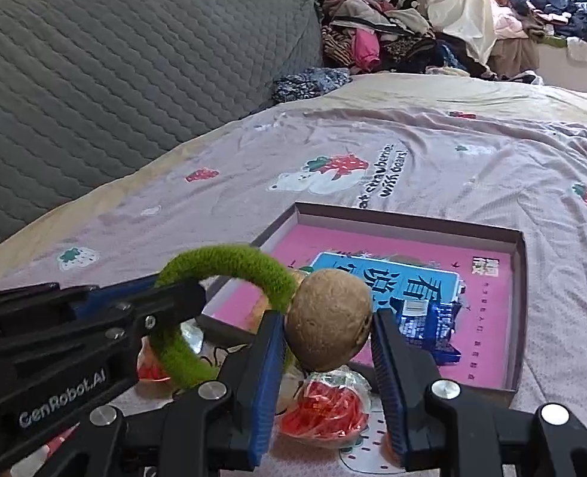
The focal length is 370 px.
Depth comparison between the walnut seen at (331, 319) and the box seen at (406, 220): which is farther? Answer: The box.
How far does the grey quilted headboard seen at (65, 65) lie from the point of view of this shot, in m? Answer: About 0.671 m.
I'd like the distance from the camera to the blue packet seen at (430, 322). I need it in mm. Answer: About 286 mm.
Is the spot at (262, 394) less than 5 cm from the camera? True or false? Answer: False.
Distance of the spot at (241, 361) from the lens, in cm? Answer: About 9.1 cm.
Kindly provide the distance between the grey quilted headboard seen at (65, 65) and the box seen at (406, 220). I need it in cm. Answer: About 81.5 cm.
